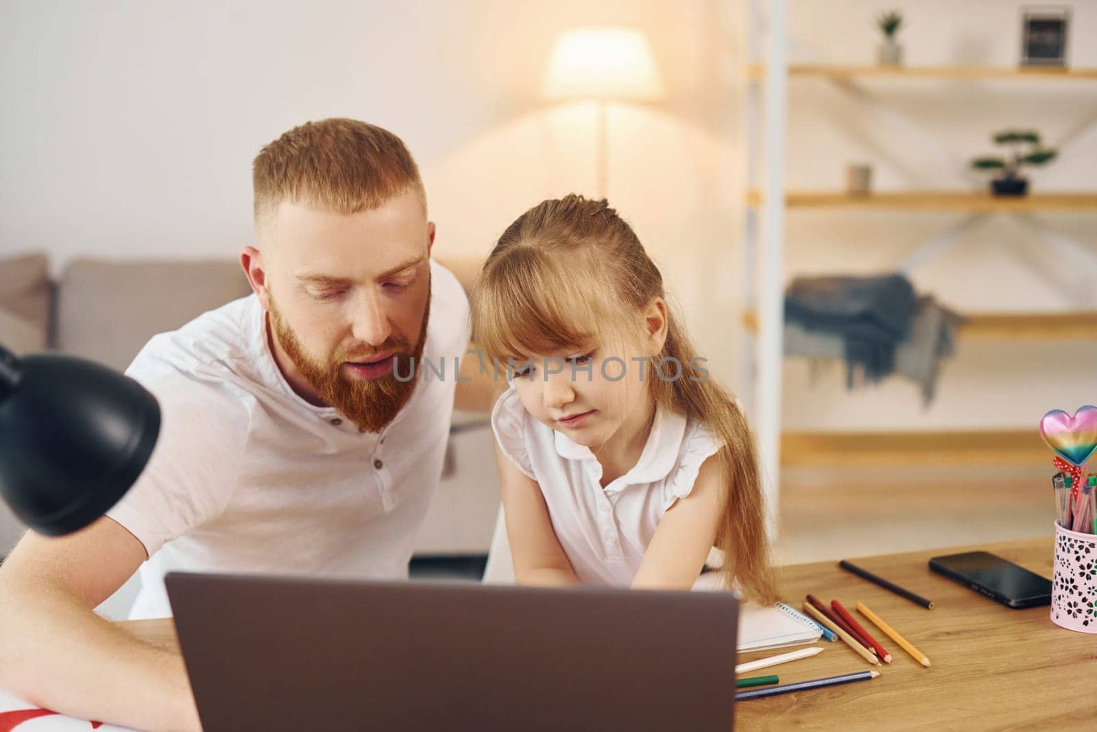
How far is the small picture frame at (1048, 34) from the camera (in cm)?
319.5
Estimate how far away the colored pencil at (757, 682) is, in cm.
86.5
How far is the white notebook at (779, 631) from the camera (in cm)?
95.8
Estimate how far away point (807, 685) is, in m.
0.866
